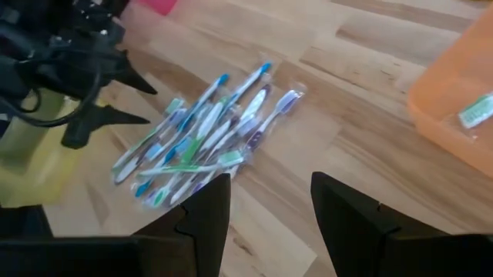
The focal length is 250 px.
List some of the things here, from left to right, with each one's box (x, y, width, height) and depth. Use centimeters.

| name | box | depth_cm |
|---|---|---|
| yellow plastic bin | [0, 91, 81, 117] | 56.7 |
| toothbrush | [112, 98, 72, 73] | 40.4 |
| toothbrush | [113, 108, 73, 77] | 42.5 |
| toothbrush | [133, 104, 77, 93] | 39.3 |
| toothbrush | [141, 157, 103, 19] | 35.7 |
| toothbrush | [144, 150, 101, 58] | 37.0 |
| toothbrush | [172, 85, 99, 117] | 32.7 |
| toothbrush | [180, 102, 43, 62] | 35.6 |
| toothbrush | [193, 90, 108, 103] | 31.1 |
| toothbrush | [220, 62, 51, 56] | 35.0 |
| orange plastic bin | [408, 5, 85, 173] | 23.6 |

